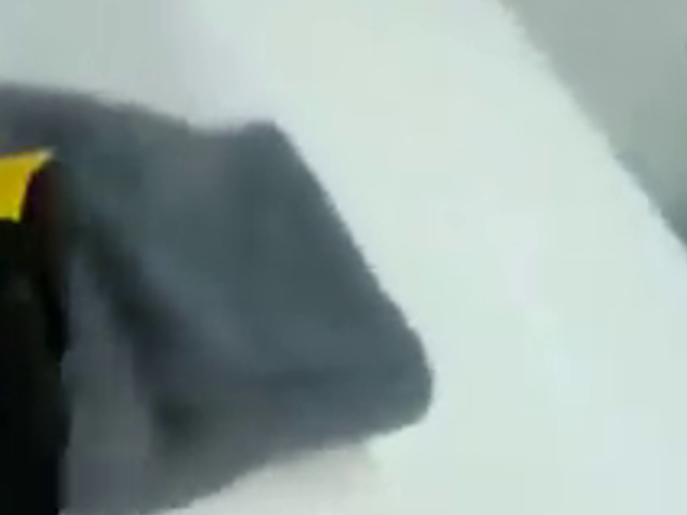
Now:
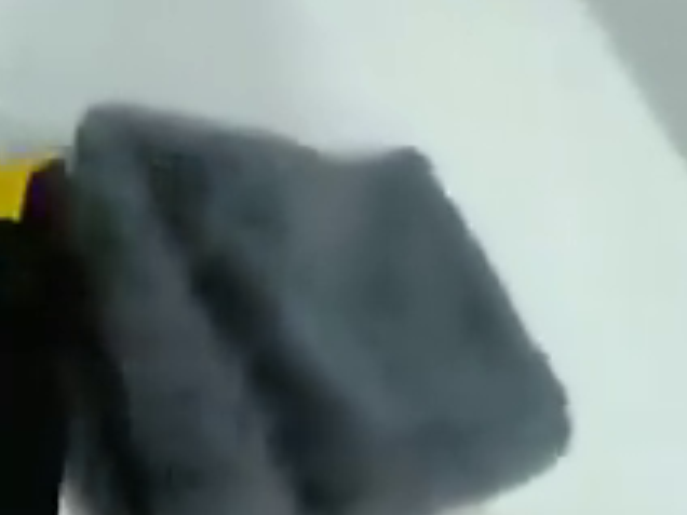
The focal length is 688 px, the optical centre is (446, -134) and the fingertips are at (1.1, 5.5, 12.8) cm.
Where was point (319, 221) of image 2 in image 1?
[177, 181]
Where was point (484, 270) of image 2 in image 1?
[338, 229]
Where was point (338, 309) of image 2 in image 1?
[194, 258]
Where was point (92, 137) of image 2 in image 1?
out of view
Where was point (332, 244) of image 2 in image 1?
[189, 201]
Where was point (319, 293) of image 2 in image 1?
[176, 243]
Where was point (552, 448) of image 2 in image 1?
[415, 396]
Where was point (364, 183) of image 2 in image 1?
[225, 150]
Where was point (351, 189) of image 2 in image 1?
[212, 155]
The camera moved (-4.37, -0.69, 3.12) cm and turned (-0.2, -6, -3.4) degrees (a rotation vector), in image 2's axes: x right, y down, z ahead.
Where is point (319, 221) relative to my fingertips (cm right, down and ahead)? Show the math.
Same point in image 1: (177, 181)
Lens distortion: too large to triangulate
Estimated depth ~ 21.8 cm
Right of the camera ~ -4.5 cm
Down from the camera ~ 12.6 cm
From the fingertips = (right, down, depth) - fingertips = (-4.5, 12.6, 21.8) - (1.1, 5.5, 12.8) = (-5.6, 7.1, 9.0) cm
Between the fingers? no
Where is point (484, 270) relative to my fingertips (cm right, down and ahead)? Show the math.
Same point in image 1: (338, 229)
Lens distortion: too large to triangulate
Estimated depth ~ 26.1 cm
Right of the camera ~ 1.6 cm
Down from the camera ~ 17.5 cm
From the fingertips = (right, down, depth) - fingertips = (1.6, 17.5, 26.1) - (1.1, 5.5, 12.8) = (0.5, 12.0, 13.3) cm
Between the fingers? no
